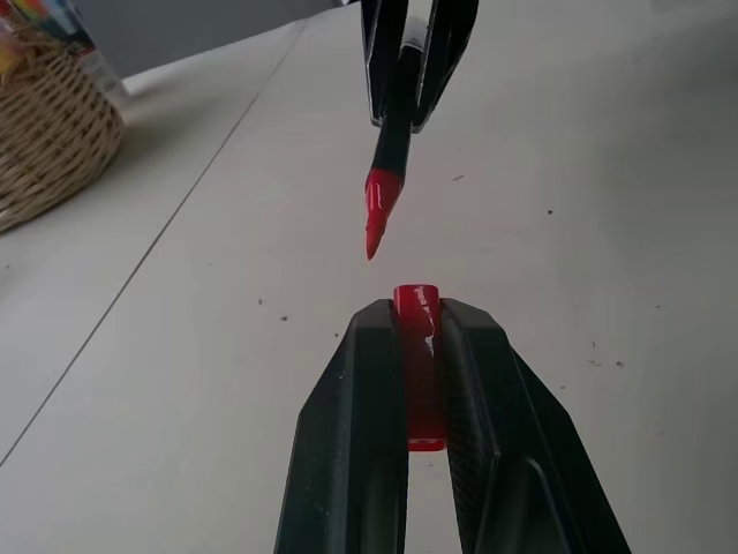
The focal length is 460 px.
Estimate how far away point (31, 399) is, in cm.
21.8
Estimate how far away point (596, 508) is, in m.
0.055
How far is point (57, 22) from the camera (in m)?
0.481
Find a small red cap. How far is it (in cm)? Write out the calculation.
Position in the image: (418, 347)
Edge pixels: (415, 284), (431, 450)
Size in the image = √((431 − 415)² + (450 − 284)²) = 167 px
True size ≈ 3.3 cm
Depth = focal length × true size ÷ size in the image = 460 × 3.3 ÷ 167 = 9.1 cm
